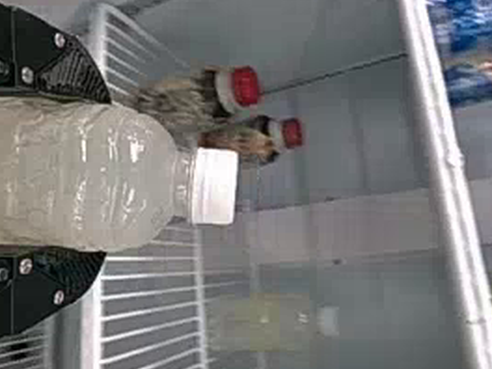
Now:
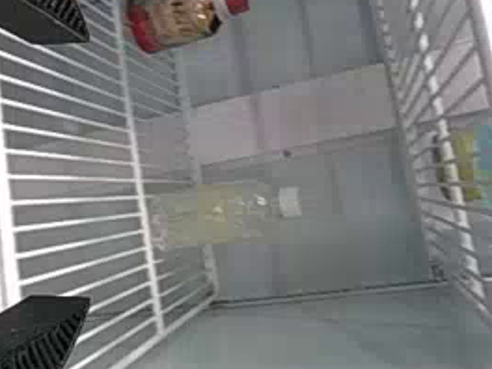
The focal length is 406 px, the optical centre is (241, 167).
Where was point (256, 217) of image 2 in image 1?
[297, 332]
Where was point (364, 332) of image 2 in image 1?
out of view
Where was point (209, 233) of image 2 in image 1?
[256, 341]
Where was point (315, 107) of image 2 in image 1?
[364, 223]
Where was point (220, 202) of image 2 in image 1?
[267, 315]
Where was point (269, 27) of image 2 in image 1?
[326, 145]
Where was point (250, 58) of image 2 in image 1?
[308, 171]
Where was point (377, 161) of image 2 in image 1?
[422, 279]
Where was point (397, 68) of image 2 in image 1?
hidden
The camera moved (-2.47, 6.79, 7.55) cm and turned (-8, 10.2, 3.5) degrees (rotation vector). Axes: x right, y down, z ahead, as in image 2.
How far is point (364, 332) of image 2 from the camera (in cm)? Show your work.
Match in image 1: out of view, so can't triangulate
Depth by eye: about 35.0 cm
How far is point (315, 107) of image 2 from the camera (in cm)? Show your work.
Match in image 1: (364, 223)
Lens distortion: small
Without the rotation = (364, 223) rotated by (8, -10.2, -3.5) degrees = (289, 160)
Shift in y = 160 - 107 = 53 px
Pixels from centre = 160 - 167 = -7 px
Depth = (focal length * move down - pixels from centre * move ahead) / shift = (406 * 6.79 - (-7) * 7.55) / 53 = (2756.74 - (-52.85)) / 53 = 2809.59 / 53 = 53.0 cm
